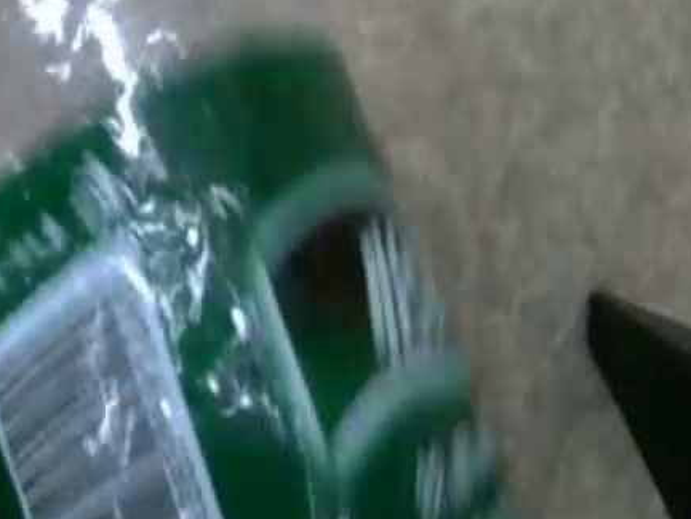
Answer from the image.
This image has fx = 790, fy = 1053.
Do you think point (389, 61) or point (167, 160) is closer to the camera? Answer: point (167, 160)
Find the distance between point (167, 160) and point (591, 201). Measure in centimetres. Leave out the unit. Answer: 6.3
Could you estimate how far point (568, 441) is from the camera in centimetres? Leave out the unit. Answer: 12.2
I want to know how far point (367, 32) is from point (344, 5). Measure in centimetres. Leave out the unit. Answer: 0.5
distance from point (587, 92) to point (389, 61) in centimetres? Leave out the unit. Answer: 2.8
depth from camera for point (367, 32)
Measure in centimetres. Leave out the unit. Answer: 12.2
